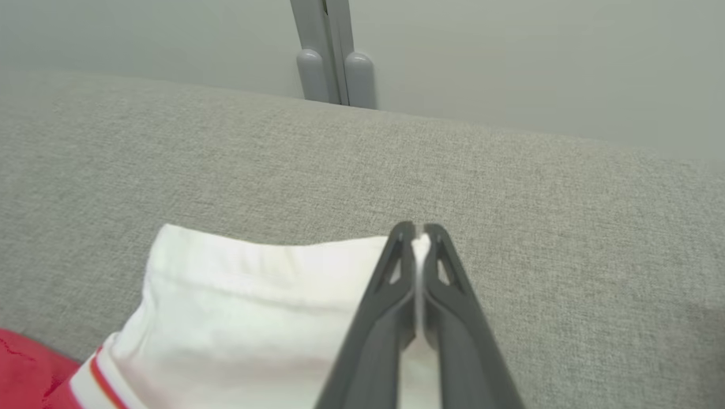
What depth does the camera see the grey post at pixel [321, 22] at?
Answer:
I'd estimate 0.517 m.
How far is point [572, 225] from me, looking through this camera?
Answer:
That's 0.193 m.
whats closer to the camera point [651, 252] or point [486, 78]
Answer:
Point [651, 252] is nearer the lens.
